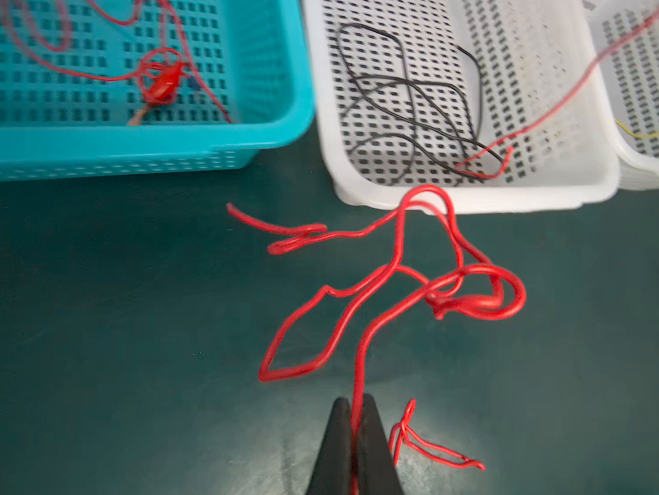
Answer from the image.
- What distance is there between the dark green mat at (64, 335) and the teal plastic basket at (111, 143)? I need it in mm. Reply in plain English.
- Measured in 3D, the distance from the dark green mat at (64, 335) to the teal plastic basket at (111, 143) is 144 mm.
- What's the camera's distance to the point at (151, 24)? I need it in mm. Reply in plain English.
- The point at (151, 24) lies at roughly 276 mm from the camera.
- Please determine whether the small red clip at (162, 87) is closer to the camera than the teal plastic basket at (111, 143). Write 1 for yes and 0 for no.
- 0
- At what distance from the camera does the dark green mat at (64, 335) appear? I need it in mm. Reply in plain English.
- The distance between the lens and the dark green mat at (64, 335) is 217 mm.
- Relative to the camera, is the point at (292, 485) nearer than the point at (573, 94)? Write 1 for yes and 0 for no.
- 1
